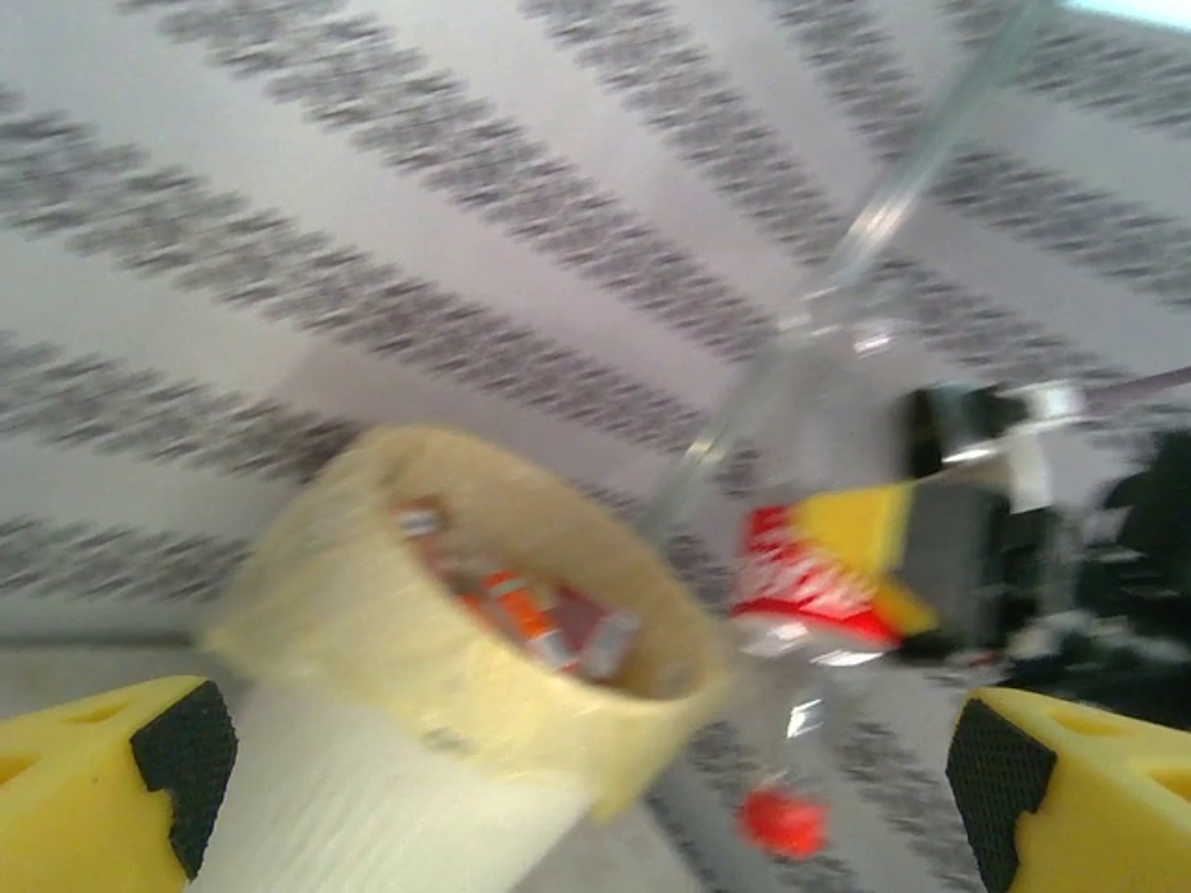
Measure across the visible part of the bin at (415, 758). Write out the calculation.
Actual size ≈ 29.1 cm
Edge pixels: (226, 660), (724, 660)
Size in the image = 724 - 226 = 498 px
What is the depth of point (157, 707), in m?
0.080
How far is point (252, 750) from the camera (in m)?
0.432
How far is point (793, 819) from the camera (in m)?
0.266
